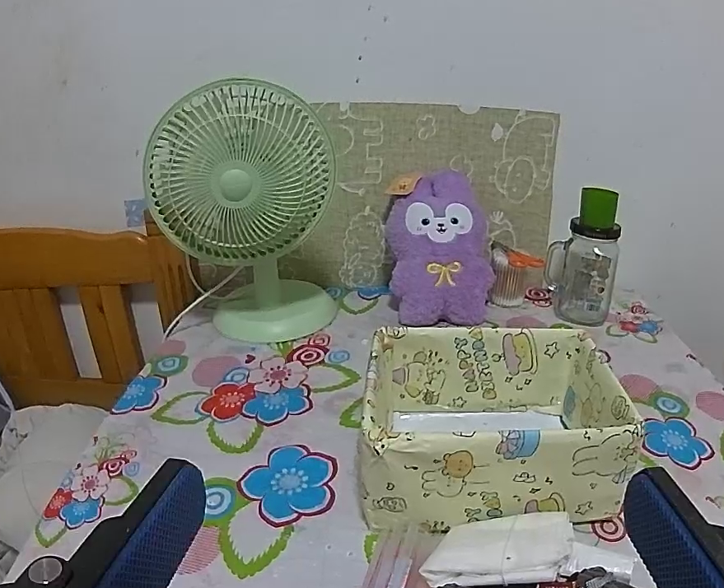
[request] Is it point (x=359, y=539) or point (x=105, y=176) that's farther from the camera? Answer in JSON.
[reply] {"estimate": "point (x=105, y=176)"}
[request] What is the distance between point (x=473, y=133) and point (x=237, y=197), measured point to point? (in m) Answer in JSON.
[reply] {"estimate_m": 0.373}
[request] What depth does the camera see point (x=697, y=482) at? (in m) Answer in JSON.
[reply] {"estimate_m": 0.358}
[request] In this picture, how far from the camera is point (x=212, y=302)? (in m) Answer in JSON.
[reply] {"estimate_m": 0.752}
[request] Please verify whether the lens is less than 0.41 m from point (x=432, y=44). Answer in JSON.
[reply] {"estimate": false}
[request] How far are point (x=105, y=176) and point (x=432, y=44) from each other? (in m) Answer in JSON.
[reply] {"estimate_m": 0.549}
[request] Depth of point (x=473, y=133) from the viewer? (in m) Answer in JSON.
[reply] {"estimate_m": 0.708}
[request] Please tell me the depth of point (x=237, y=197) as seen from the camera. (in m) Answer in JSON.
[reply] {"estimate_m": 0.519}
